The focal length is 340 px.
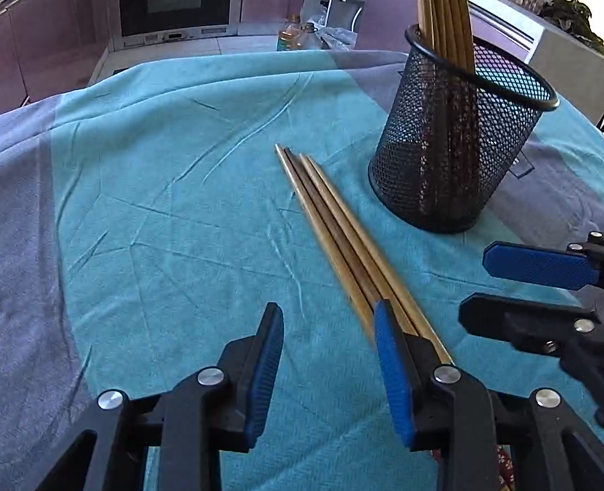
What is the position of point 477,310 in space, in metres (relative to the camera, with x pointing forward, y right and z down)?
(0.113, 0.064, 0.025)

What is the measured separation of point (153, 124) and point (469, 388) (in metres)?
0.224

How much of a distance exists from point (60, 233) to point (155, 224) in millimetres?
57

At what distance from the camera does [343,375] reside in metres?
0.132

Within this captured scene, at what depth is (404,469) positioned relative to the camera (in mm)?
109

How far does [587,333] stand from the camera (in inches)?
3.07

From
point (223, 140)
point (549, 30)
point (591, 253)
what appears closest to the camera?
point (591, 253)

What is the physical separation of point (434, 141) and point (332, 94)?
0.435 ft

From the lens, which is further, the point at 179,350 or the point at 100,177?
the point at 100,177

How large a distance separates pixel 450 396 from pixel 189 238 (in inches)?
5.33

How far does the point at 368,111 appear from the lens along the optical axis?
251mm

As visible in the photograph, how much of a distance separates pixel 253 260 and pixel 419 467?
0.385 feet

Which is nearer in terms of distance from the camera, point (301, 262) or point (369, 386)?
point (369, 386)

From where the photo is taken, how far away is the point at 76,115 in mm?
198

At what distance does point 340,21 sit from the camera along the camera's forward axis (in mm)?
1417

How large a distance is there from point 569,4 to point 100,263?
1.202m

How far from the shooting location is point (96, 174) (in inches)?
6.91

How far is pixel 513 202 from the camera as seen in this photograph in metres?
0.213

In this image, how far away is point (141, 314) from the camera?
0.136 m

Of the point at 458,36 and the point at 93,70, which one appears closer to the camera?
the point at 458,36

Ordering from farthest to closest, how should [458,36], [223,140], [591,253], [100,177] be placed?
[223,140] > [100,177] > [458,36] > [591,253]

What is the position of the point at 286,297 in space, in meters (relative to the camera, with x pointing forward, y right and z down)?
(0.151, -0.007, 0.023)

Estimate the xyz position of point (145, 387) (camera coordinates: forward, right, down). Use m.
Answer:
(0.117, -0.063, 0.056)
